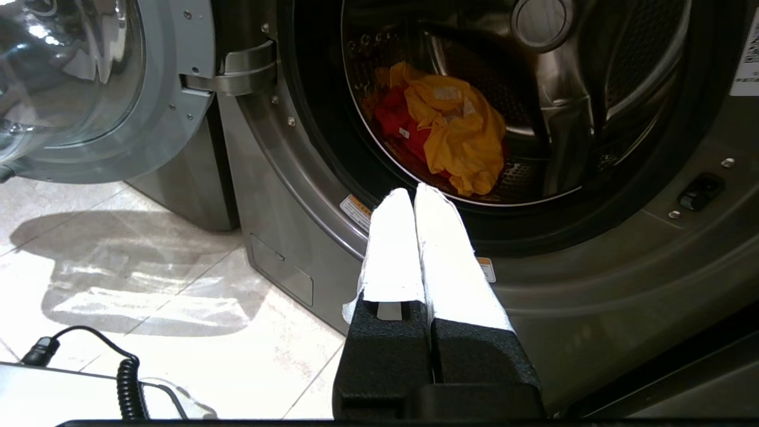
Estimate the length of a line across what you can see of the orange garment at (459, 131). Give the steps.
True size ≈ 24.9 cm
Opposite edges: (433, 74), (488, 192)
Apparent size = √((488 − 433)² + (192 − 74)²) = 130 px
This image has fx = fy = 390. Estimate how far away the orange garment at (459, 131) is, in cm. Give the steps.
Distance from the camera = focal length × true size ÷ apparent size = 390 × 24.9 ÷ 130 = 74.7 cm
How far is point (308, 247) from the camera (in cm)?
64.0
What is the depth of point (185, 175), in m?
0.805
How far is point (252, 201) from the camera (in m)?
0.660
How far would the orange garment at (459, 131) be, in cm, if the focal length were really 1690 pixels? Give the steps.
Distance from the camera = focal length × true size ÷ apparent size = 1690 × 24.9 ÷ 130 = 323.7 cm
